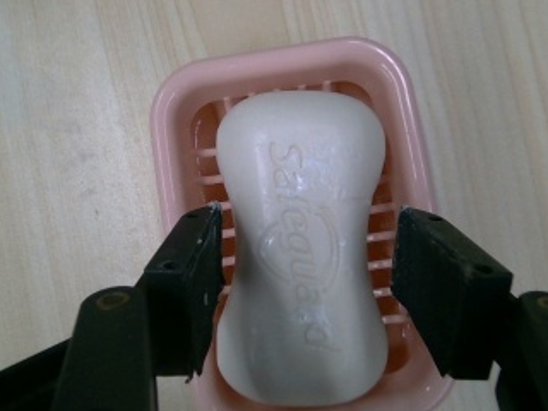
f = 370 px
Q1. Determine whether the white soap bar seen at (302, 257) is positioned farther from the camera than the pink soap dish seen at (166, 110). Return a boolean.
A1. False

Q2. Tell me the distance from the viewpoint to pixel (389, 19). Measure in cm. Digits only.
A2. 15.0

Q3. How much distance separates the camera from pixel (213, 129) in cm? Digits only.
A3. 12.3

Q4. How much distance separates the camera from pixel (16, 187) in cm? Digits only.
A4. 14.9

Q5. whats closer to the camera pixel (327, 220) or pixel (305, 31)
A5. pixel (327, 220)

